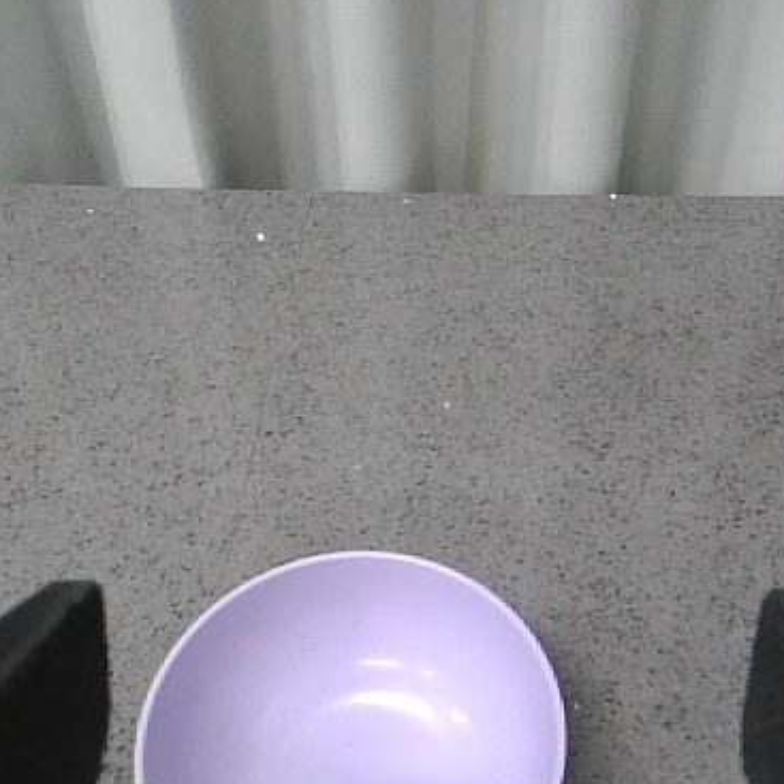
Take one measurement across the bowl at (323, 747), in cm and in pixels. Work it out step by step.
Physical span: about 13.2 cm
Edges: (137, 747), (565, 747)
Span in the image = 565 - 137 = 428 px
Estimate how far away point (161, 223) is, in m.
0.651
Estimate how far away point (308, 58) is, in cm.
64.3
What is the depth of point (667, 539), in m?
0.466
